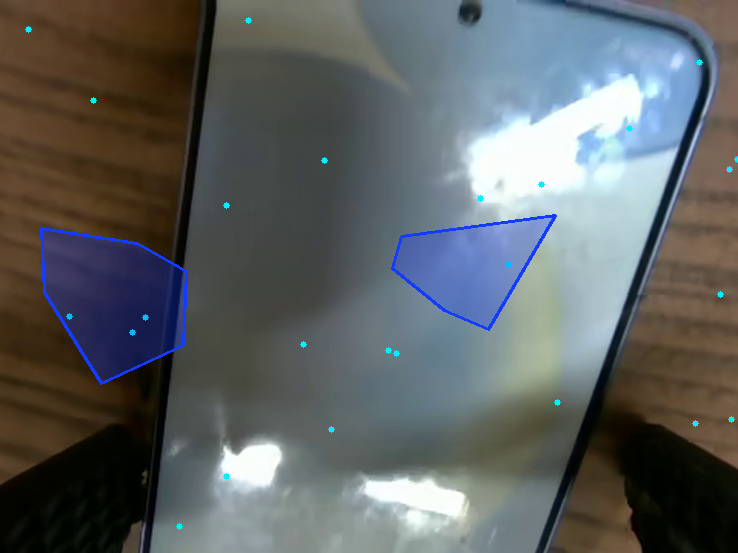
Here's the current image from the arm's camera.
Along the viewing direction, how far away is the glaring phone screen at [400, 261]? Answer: 7.8 centimeters
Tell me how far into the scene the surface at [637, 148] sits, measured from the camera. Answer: 7.3 centimeters
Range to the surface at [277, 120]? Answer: 7.2 centimeters
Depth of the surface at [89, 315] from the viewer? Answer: 9.2 centimeters
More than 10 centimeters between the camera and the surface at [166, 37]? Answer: No
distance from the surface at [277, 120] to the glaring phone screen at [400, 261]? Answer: 2.8 centimeters
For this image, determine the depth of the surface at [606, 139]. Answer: 7.3 centimeters
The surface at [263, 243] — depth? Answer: 7.7 centimeters
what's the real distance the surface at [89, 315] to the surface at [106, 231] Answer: 1.7 centimeters
